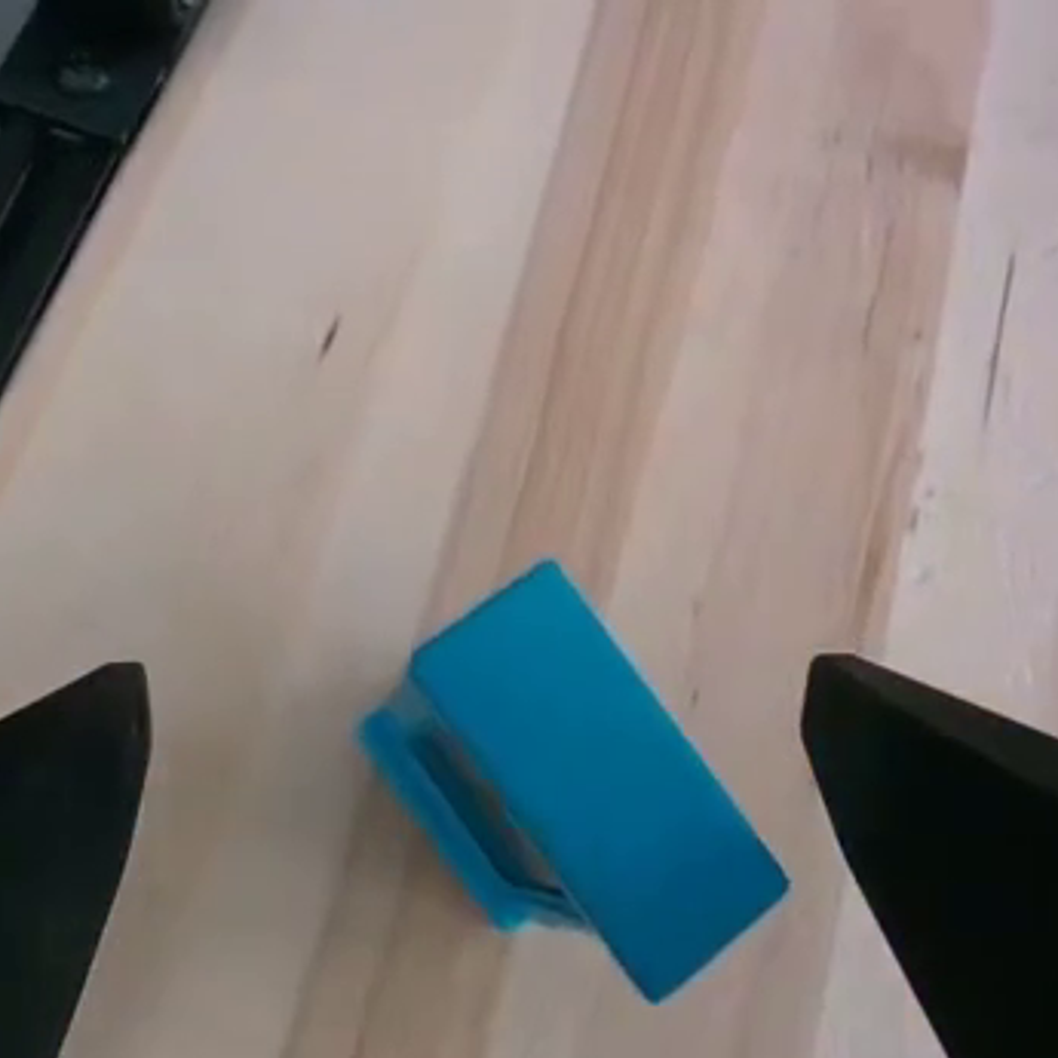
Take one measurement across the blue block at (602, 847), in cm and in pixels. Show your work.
Real size ≈ 3.5 cm
Edge pixels: (439, 630), (697, 973)
Size in the image = √((697 − 439)² + (973 − 630)²) = 429 px
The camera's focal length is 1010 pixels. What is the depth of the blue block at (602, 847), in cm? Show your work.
Depth = focal length × real size / size in the image = 1010 × 3.5 / 429 = 8.2 cm
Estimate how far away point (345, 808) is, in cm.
14.1
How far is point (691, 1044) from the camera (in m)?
0.14
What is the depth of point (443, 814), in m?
0.14
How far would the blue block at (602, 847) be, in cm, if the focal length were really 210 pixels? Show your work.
Depth = focal length × real size / size in the image = 210 × 3.5 / 429 = 1.7 cm
